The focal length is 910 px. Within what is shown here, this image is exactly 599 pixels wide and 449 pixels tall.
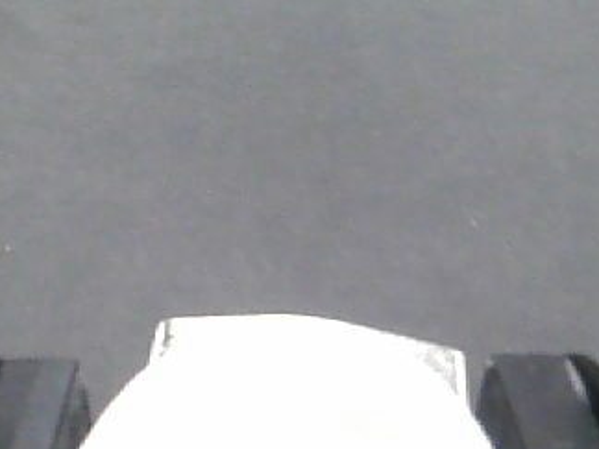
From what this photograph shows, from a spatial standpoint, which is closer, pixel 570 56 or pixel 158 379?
pixel 158 379

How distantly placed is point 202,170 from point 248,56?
4.65 inches

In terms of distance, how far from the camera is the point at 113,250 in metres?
0.482

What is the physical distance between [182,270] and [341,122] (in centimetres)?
15.8

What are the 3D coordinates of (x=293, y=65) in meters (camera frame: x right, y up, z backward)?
(-0.004, 0.108, -0.612)

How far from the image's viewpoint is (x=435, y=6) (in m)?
0.661

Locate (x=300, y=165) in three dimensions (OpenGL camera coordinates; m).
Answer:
(0.000, 0.035, -0.542)

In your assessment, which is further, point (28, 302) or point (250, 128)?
point (250, 128)

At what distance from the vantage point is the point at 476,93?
591mm

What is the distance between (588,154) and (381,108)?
12.8cm

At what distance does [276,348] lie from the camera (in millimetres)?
114

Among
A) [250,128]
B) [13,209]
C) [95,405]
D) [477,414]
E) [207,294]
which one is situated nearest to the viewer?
[477,414]

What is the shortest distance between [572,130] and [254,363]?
491mm

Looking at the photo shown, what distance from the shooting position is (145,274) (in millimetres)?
468

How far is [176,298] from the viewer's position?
0.454 metres

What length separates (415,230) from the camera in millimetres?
505

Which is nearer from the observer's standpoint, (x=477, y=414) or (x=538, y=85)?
(x=477, y=414)

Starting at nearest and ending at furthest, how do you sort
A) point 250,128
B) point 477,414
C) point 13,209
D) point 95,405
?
point 477,414 → point 95,405 → point 13,209 → point 250,128

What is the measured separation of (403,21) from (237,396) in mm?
571

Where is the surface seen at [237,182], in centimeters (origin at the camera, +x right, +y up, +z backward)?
(-3.6, 2.5, -53.1)

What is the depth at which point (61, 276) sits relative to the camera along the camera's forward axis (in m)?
0.468

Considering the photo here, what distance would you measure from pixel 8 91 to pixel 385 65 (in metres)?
0.249

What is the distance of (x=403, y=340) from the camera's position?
0.125 meters
